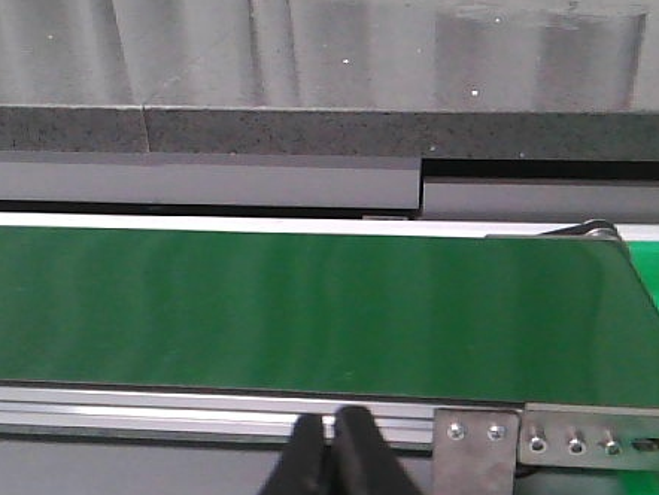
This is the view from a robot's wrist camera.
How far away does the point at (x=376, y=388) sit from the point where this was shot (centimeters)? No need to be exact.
30
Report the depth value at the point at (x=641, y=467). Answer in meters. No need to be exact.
0.29
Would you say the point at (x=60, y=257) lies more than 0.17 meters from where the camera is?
yep
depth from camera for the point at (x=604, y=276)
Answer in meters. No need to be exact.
0.38
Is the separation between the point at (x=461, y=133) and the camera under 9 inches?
nope
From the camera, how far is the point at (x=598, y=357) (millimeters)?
316
